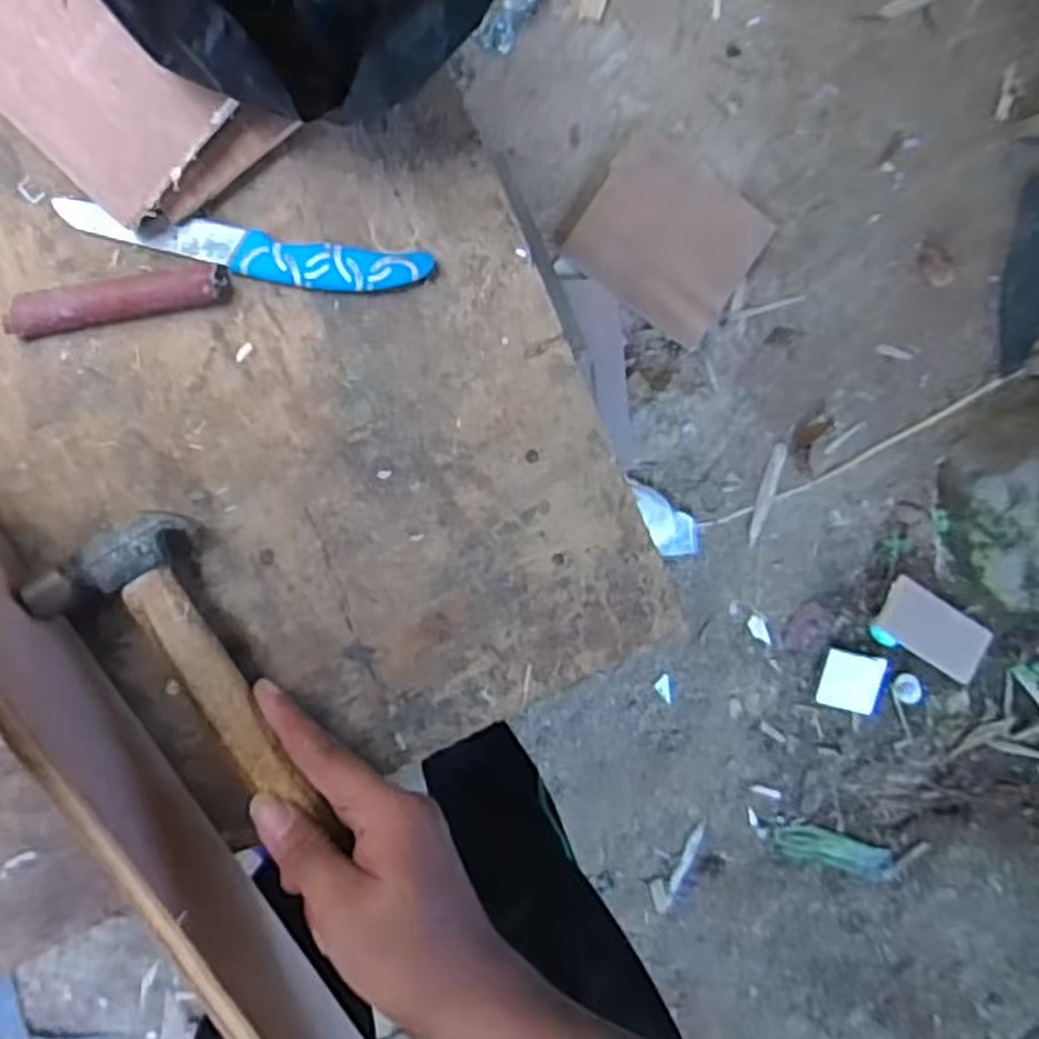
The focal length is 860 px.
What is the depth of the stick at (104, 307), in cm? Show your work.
Edge pixels: (5, 321), (229, 278)
Physical size ≈ 11.2 cm
Apparent size = √((229 − 5)² + (321 − 278)²) = 228 px
Distance from the camera = focal length × physical size ÷ apparent size = 860 × 11.2 ÷ 228 = 42.2 cm
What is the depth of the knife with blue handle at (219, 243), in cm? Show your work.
Edge pixels: (58, 216), (436, 273)
Physical size ≈ 19.2 cm
Apparent size = √((436 − 58)² + (273 − 216)²) = 382 px
Distance from the camera = focal length × physical size ÷ apparent size = 860 × 19.2 ÷ 382 = 43.2 cm
